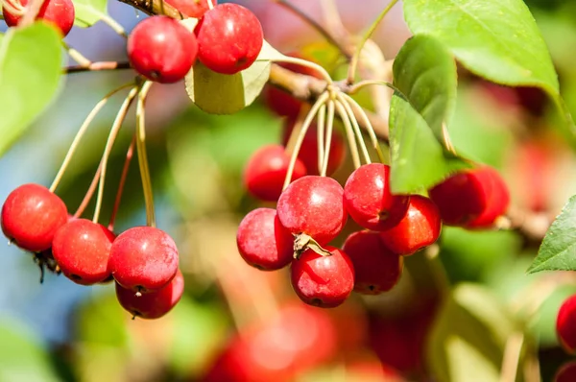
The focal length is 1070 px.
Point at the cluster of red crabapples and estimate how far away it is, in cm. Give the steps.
Pixel: (366, 207)
Opposite edges: (237, 234), (506, 207)
Span in pixels = √((506 − 237)² + (234 − 207)²) = 270 px
True span ≈ 5.5 cm
Distance = focal length × true span ÷ span in pixels = 1070 × 5.5 ÷ 270 = 21.8 cm
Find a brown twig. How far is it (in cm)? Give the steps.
Pixel: (97, 66)
Opposite edges: (63, 70), (129, 63)
Span in pixels = √((129 − 63)² + (70 − 63)²) = 66 px
True span ≈ 1.4 cm
Distance = focal length × true span ÷ span in pixels = 1070 × 1.4 ÷ 66 = 22.7 cm
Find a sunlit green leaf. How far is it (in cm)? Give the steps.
Pixel: (427, 80)
Opposite edges: (415, 35), (443, 143)
Span in pixels = √((443 − 415)² + (143 − 35)²) = 112 px
True span ≈ 2.1 cm
Distance = focal length × true span ÷ span in pixels = 1070 × 2.1 ÷ 112 = 20.1 cm
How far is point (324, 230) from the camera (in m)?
0.211
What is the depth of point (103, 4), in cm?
25.4
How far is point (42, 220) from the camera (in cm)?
22.4
